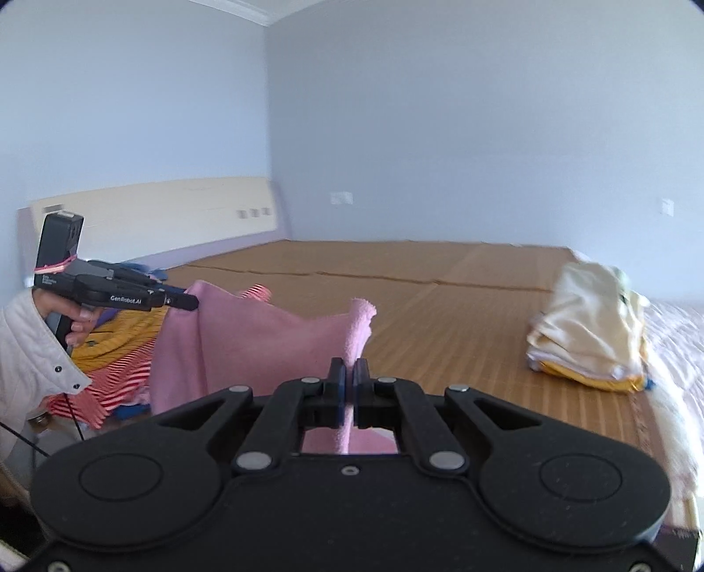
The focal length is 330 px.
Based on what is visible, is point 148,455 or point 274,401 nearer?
point 148,455

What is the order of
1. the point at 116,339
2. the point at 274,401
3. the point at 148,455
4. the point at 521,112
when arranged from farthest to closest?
the point at 521,112 → the point at 116,339 → the point at 274,401 → the point at 148,455

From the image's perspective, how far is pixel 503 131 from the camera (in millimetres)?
1500

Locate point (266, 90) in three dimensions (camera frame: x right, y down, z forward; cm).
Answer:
(-68.5, -160.3, 221.4)

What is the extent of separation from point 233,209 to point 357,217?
2.742 feet

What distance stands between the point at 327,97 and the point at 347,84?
0.598 feet

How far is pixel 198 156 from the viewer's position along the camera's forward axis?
1831 millimetres

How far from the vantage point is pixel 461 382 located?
0.444m

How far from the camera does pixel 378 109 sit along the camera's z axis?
1.834 metres

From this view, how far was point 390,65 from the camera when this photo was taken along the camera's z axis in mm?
1689

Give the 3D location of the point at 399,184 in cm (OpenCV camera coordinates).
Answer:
(29.4, -64.6, 191.4)

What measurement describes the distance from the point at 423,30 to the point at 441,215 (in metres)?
1.208

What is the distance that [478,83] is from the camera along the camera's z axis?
1.474 metres

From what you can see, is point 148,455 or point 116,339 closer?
point 148,455

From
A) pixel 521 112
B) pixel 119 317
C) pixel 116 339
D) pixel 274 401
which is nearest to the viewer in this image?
pixel 274 401

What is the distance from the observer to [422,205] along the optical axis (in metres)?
1.879

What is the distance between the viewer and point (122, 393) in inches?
15.51

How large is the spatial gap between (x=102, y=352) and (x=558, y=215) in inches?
77.18

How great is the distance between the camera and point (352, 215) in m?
2.151

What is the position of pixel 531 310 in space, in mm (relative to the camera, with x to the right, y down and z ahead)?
(420, 49, 680)

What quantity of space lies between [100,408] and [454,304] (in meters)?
0.760

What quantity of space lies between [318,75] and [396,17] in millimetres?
704

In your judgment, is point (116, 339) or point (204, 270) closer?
point (116, 339)
